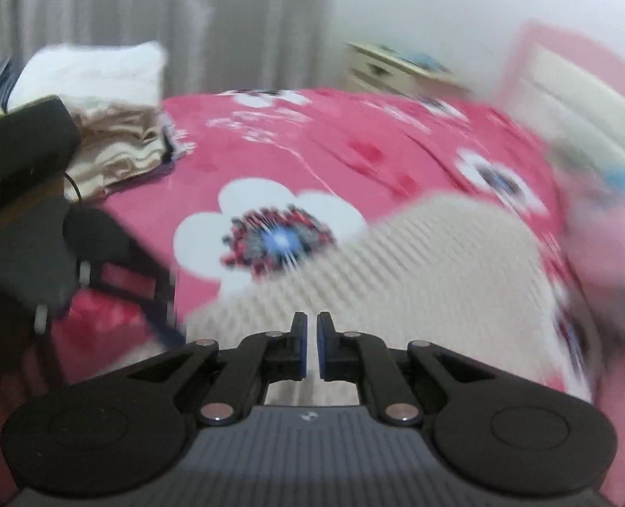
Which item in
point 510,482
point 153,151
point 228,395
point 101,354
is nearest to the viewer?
point 510,482

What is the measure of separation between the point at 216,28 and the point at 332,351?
135.0cm

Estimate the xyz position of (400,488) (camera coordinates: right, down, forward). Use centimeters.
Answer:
(1.5, 3.8, 3.9)

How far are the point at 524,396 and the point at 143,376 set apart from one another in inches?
3.77

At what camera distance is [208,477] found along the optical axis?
4.0 centimetres

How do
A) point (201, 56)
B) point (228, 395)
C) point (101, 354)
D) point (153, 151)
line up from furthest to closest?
point (201, 56) > point (153, 151) > point (101, 354) > point (228, 395)

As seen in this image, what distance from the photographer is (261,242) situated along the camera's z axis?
0.981 ft

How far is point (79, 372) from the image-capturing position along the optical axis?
17.6 centimetres

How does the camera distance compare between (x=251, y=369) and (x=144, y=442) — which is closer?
(x=144, y=442)

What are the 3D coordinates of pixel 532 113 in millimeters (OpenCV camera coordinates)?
(909, -594, 966)

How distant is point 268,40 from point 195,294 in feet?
4.37

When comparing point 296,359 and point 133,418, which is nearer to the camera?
point 133,418

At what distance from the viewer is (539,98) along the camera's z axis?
2.995 feet

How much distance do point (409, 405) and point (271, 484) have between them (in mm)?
35

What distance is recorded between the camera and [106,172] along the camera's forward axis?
0.30m

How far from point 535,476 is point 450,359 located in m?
0.05

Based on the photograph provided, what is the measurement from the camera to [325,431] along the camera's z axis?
0.05 metres

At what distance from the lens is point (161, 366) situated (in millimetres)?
74

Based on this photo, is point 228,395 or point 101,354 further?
point 101,354

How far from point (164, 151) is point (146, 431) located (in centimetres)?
36.8

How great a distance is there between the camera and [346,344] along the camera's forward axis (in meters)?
0.10

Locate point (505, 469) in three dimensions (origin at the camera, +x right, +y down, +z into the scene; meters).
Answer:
(0.035, 0.038, 0.038)

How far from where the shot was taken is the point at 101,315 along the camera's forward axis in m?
0.21
